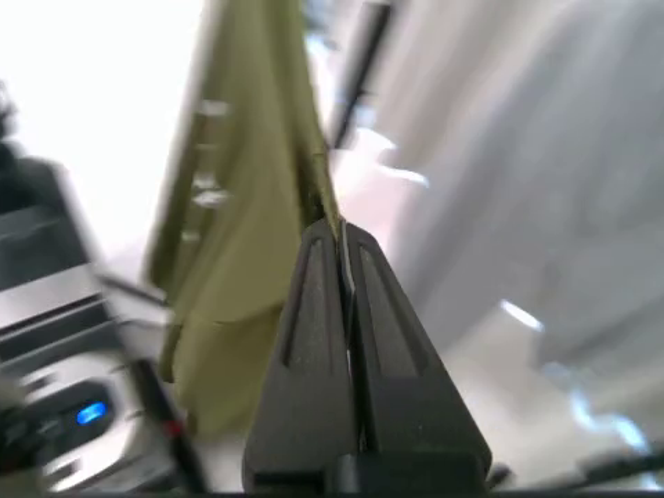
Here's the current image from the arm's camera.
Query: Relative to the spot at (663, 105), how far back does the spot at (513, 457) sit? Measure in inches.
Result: 26.4
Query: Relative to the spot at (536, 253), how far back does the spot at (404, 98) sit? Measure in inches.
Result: 35.3
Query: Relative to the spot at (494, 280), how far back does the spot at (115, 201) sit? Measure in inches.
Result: 21.5
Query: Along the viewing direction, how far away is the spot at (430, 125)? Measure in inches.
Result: 58.8
